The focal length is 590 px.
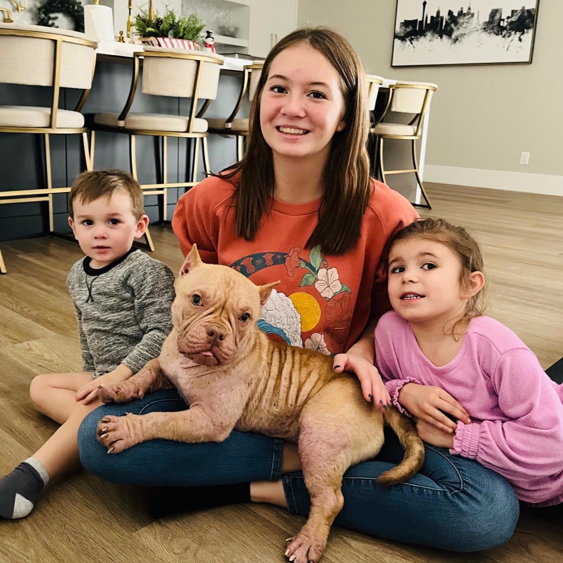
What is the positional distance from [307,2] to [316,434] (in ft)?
26.5

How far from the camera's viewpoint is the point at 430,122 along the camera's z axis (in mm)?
7438

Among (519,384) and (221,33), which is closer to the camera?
(519,384)

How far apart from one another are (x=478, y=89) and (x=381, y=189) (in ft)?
20.3

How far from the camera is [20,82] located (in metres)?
2.75

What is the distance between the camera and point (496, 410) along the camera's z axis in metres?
1.19

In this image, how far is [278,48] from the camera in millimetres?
1331

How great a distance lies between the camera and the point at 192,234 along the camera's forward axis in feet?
4.95

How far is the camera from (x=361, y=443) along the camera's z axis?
1.16m

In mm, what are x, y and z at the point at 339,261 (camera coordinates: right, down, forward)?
(135, -45, 1372)

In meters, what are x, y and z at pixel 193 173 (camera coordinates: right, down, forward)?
(-0.63, -0.78, 4.26)

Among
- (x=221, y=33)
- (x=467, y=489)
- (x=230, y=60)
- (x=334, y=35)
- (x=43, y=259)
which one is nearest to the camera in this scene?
(x=467, y=489)

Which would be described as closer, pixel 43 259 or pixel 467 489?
pixel 467 489

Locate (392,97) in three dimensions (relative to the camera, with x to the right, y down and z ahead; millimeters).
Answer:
(910, -1510, 4879)

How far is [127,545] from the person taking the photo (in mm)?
1117

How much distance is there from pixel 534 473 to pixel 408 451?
0.79 feet

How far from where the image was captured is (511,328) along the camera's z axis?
7.83 ft

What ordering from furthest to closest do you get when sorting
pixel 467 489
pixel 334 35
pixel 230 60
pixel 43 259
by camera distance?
pixel 230 60, pixel 43 259, pixel 334 35, pixel 467 489

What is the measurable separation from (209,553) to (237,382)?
0.32m

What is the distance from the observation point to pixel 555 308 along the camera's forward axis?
2.71m

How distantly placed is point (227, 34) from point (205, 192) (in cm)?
668

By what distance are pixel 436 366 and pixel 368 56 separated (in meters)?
7.30

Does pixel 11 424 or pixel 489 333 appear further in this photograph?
pixel 11 424
